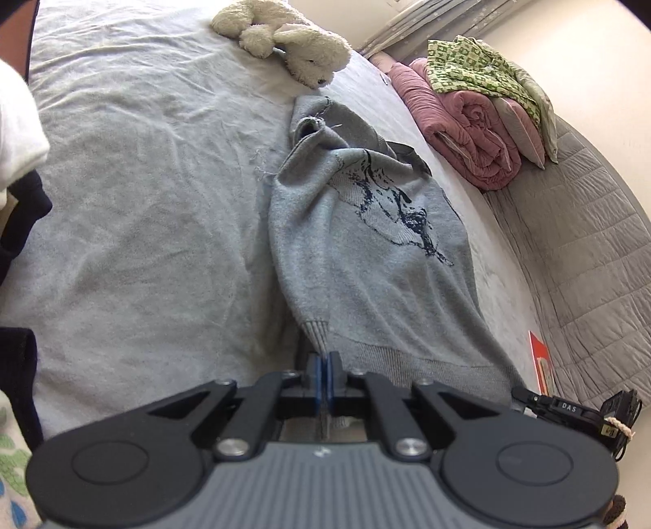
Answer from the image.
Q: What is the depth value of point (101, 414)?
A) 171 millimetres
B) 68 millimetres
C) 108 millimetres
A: C
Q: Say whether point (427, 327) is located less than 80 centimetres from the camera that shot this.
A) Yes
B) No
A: A
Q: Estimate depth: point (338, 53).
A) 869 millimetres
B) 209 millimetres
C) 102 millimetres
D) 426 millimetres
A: D
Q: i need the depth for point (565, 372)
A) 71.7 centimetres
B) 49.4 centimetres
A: A
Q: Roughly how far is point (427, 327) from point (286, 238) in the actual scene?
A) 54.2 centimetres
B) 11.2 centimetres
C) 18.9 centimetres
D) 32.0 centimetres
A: C
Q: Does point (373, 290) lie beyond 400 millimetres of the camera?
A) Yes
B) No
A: B
